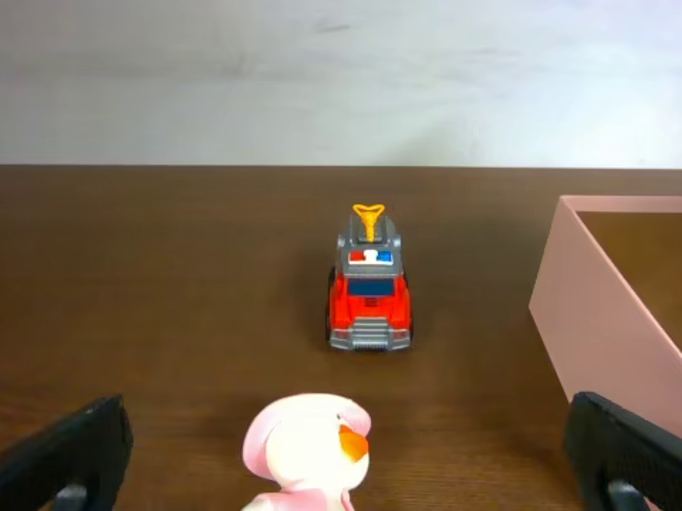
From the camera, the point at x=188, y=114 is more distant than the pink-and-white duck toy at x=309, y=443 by 37.5 cm.
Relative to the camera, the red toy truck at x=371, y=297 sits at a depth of 32.3 cm.
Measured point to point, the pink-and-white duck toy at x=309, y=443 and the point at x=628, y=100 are 57.7 cm apart.
